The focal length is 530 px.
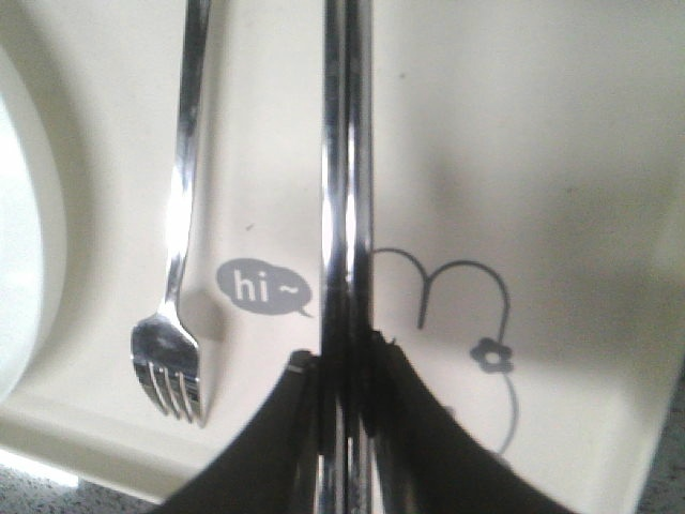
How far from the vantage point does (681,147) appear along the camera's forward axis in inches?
4.97

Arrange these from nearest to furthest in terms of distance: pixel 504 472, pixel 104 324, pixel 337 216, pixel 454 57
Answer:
1. pixel 504 472
2. pixel 337 216
3. pixel 454 57
4. pixel 104 324

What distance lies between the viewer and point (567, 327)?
14.5 cm

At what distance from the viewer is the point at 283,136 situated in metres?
0.152

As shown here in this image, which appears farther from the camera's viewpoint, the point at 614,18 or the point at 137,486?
the point at 137,486

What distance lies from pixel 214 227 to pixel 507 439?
110 mm

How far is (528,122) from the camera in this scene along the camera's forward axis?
0.439 feet

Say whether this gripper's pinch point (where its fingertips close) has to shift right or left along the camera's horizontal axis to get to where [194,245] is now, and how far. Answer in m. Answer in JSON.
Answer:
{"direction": "left", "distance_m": 0.049}

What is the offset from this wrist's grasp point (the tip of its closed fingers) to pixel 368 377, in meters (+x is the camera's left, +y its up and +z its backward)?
(-0.003, 0.006, 0.012)

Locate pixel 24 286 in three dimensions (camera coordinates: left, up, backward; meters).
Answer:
(0.107, -0.014, -0.180)

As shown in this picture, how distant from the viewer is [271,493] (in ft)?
0.214

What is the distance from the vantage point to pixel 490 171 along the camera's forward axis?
5.49 inches

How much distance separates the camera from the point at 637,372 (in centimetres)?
14.0

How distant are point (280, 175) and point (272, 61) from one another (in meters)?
0.031

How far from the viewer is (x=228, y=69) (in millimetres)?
151

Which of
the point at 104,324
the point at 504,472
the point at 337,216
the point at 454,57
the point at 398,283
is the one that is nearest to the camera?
the point at 504,472

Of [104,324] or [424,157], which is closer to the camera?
[424,157]

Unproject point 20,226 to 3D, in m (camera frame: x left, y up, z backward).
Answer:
(0.104, 0.006, -0.174)

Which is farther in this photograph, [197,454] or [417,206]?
[197,454]

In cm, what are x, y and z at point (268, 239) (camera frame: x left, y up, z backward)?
(2.2, 0.2, -16.2)

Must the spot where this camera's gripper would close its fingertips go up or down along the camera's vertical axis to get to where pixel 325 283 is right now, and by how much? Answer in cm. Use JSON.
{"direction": "up", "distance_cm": 2.4}

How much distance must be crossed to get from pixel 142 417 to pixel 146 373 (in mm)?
35

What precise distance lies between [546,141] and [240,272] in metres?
0.097

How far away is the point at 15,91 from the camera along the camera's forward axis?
15.6cm

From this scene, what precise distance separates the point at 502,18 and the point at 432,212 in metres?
0.051

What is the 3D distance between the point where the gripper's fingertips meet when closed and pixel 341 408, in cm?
1.5

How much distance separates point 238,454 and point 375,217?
88 mm
